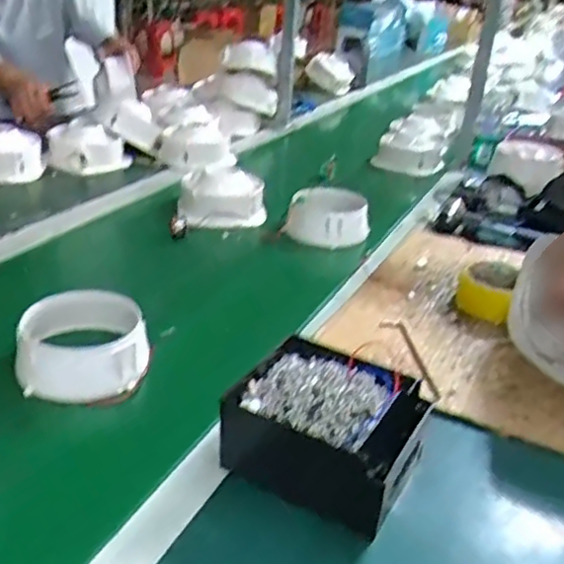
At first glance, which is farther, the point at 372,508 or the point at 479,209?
the point at 479,209

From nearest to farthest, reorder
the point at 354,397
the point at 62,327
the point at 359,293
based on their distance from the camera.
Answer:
the point at 354,397 → the point at 62,327 → the point at 359,293

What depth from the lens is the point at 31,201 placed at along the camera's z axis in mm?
1124

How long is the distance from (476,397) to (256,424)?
248 millimetres

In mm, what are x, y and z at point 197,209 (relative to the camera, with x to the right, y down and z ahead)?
(-131, -111, 1022)

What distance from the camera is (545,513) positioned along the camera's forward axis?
0.54 m

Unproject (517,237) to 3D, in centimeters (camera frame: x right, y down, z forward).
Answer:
(37.3, -7.1, 105.0)

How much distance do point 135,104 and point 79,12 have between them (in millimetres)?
723

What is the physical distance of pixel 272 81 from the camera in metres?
1.57

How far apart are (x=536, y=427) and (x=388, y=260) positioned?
14.20 inches

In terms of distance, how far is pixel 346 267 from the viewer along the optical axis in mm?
1008

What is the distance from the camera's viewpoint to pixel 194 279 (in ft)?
3.30

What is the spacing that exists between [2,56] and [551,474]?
168.9 centimetres

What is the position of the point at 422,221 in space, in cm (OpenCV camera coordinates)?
(23.7, -10.2, 111.9)

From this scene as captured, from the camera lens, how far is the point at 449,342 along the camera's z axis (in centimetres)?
74.8

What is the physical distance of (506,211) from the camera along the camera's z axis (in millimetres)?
1202

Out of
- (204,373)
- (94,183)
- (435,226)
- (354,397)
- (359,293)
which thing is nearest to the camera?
(354,397)

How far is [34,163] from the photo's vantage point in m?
1.15

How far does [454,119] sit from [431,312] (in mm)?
1316

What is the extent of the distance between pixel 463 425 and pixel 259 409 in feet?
0.69

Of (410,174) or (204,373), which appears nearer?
(204,373)

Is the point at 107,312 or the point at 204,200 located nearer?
the point at 107,312

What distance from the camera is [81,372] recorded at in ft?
2.00
